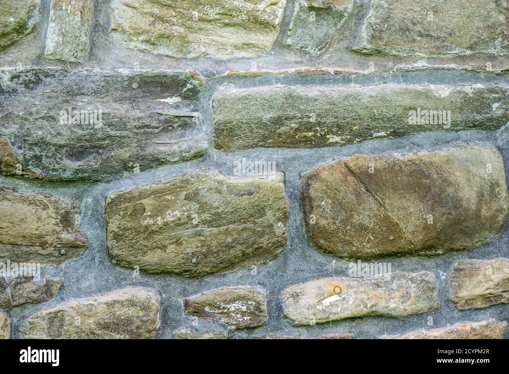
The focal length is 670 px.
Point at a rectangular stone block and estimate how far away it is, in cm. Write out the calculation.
Position in the image: (198, 223)
Edge pixels: (107, 232), (287, 216)
Apparent span = sqrt((287 - 107)^2 + (232 - 216)^2) = 181 px
Real span: about 33.0 cm
Distance = focal length * real span / apparent span = 670 * 33.0 / 181 = 122.2 cm
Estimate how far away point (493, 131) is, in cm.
130.2
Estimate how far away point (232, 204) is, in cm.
122.9
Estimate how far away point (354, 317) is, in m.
1.268
